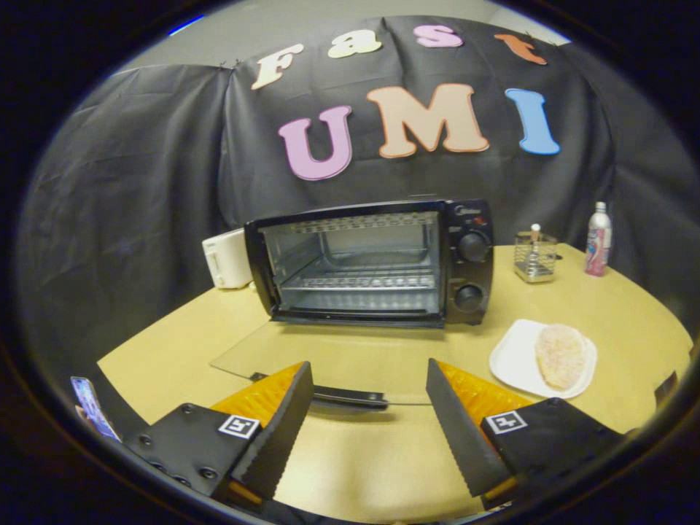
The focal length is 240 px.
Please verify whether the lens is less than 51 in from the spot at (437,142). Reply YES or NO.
YES.
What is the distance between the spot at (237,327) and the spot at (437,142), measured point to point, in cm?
77.2 cm.
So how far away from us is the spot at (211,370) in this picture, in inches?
11.3 in.
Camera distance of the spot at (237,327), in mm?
413 mm.
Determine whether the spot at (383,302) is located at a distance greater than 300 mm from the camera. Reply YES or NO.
YES.
